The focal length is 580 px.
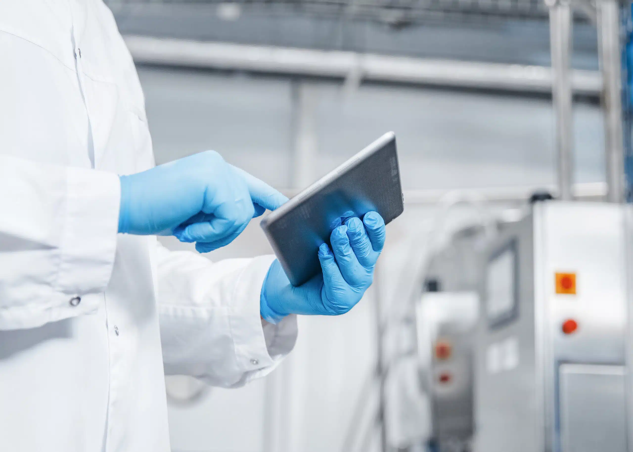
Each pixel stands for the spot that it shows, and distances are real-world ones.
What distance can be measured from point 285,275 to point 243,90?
207cm

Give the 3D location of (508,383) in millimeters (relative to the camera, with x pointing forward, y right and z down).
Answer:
(1569, 514, 424)

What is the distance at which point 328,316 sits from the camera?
2.94 metres

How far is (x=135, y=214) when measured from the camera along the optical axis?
1.94 feet

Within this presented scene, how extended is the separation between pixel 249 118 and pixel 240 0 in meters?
0.54

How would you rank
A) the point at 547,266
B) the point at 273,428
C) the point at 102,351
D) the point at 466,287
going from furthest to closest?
1. the point at 273,428
2. the point at 466,287
3. the point at 547,266
4. the point at 102,351

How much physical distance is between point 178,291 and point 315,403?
1887 mm

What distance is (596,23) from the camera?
73.2 inches

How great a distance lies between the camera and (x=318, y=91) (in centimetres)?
274

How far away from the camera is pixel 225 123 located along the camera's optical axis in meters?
2.76

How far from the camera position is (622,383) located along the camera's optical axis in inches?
54.9

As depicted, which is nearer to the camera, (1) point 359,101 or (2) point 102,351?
(2) point 102,351

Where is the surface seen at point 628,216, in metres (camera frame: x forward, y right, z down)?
(1.46, 0.78, -0.02)

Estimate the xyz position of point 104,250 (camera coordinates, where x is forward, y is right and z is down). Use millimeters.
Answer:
(561, -203, 24)

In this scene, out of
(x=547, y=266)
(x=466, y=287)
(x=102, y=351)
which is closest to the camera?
(x=102, y=351)

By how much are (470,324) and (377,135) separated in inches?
42.5

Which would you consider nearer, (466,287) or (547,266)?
(547,266)

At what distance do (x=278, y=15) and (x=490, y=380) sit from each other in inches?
74.1

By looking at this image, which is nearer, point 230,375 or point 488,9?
point 230,375

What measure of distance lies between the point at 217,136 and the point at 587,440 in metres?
1.99

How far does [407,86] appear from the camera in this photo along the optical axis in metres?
2.81

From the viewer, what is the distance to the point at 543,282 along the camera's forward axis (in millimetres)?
1430

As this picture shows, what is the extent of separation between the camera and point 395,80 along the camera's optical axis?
8.40 feet
